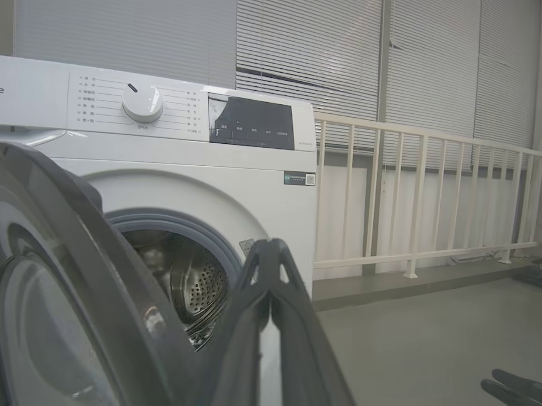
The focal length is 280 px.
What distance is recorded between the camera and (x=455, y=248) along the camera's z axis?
1.753m

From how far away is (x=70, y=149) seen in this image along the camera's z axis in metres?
0.361

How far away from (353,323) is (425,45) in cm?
160.7

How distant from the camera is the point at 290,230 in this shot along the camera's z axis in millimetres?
491

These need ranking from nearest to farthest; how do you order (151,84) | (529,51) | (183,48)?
1. (151,84)
2. (183,48)
3. (529,51)

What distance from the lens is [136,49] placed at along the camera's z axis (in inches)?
43.10

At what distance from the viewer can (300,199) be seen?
0.492 meters

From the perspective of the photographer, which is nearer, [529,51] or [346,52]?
[346,52]

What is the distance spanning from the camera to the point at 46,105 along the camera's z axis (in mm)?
352

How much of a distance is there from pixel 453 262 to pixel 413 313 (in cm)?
67.1

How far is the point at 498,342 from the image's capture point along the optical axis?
1094mm

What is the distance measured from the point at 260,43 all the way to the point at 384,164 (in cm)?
87.5

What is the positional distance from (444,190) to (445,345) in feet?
3.025

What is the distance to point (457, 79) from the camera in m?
1.690

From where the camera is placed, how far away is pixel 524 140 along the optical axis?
78.42 inches

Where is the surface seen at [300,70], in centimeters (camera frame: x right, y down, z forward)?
(14.4, -65.2, 134.2)

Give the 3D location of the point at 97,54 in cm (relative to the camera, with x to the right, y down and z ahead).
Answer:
(-67.3, -57.8, 105.2)

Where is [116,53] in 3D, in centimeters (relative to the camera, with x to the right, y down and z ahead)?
(-61.1, -59.1, 107.0)

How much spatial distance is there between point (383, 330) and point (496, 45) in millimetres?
2035

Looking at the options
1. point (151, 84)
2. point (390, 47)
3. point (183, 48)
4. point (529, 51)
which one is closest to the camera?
point (151, 84)

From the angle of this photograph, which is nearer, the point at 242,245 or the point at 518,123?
the point at 242,245

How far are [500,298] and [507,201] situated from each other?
2.528ft

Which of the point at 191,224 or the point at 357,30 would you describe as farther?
the point at 357,30
